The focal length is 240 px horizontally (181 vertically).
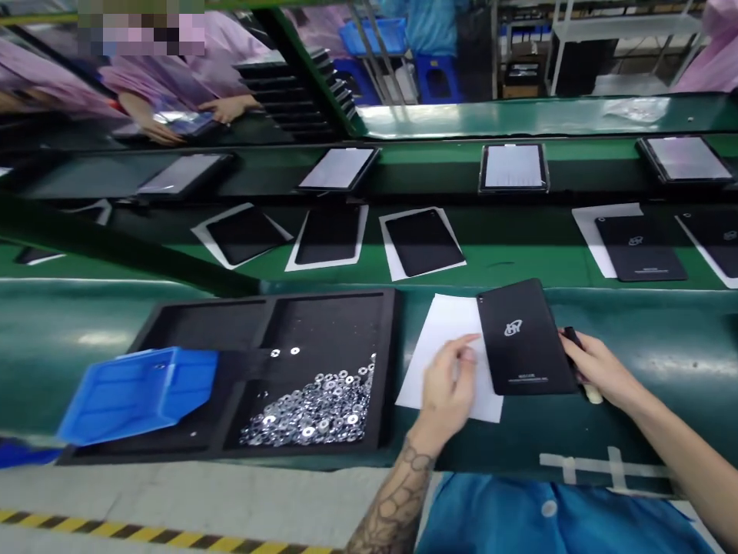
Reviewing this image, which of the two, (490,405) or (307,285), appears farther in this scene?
(307,285)

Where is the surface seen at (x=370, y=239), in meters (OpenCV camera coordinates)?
(0.003, -0.112, 0.594)

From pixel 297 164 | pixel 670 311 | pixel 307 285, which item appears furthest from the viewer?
pixel 297 164

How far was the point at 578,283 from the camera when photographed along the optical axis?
1.083 feet

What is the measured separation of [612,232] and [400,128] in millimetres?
2123

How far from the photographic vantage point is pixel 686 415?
0.605ft

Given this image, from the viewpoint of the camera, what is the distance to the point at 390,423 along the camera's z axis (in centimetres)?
37.4

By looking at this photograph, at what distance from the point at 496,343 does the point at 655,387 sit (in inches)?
9.87

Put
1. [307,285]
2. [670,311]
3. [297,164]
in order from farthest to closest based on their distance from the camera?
[297,164], [307,285], [670,311]

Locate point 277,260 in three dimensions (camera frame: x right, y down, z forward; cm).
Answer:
(-18.0, -4.7, 67.2)

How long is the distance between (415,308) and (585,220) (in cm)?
43.4

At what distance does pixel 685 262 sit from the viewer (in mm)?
249

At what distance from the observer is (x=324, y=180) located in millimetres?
1347

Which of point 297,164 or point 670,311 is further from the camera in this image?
point 297,164

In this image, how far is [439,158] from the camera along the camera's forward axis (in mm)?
625

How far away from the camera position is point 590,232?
1.191 ft

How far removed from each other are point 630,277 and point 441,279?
0.359m

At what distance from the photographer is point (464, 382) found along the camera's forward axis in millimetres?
272

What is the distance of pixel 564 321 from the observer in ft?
0.985

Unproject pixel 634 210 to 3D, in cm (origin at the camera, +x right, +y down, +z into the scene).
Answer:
(53.4, -19.4, 33.5)

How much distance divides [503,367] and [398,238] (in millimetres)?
400

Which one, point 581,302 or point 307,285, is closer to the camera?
point 581,302

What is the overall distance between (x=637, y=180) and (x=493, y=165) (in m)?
0.346
